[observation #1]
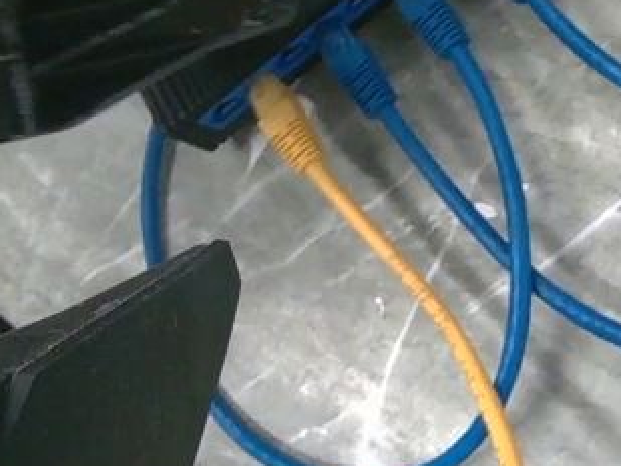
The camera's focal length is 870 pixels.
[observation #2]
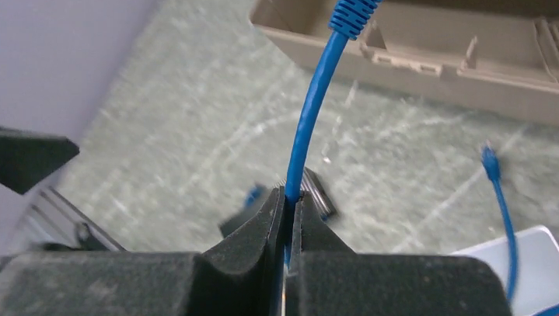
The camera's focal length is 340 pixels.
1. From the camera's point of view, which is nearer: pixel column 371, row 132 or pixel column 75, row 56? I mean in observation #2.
pixel column 371, row 132
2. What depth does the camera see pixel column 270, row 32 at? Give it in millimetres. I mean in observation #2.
~396 mm
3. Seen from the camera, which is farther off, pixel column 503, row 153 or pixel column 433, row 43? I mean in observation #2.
pixel column 433, row 43
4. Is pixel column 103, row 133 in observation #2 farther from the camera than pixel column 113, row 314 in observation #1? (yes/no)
yes
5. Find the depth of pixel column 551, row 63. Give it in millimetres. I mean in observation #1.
~265 mm
